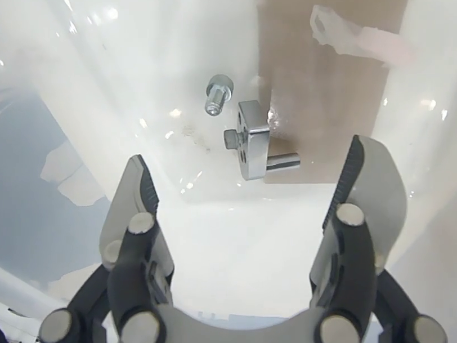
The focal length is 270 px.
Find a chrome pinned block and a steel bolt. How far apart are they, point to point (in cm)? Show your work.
Chrome pinned block: pixel (252, 146), depth ≈ 13.4 cm
Steel bolt: pixel (216, 92), depth ≈ 12.6 cm
Gap across the image ≈ 3.0 cm
Depth gap = 13.4 - 12.6 = 0.8 cm
Total distance = sqrt(gap across the image^2 + depth gap^2) = sqrt(3.0^2 + 0.8^2) = 3.1 cm
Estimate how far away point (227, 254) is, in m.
0.260
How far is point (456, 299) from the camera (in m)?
0.140
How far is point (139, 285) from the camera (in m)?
0.070
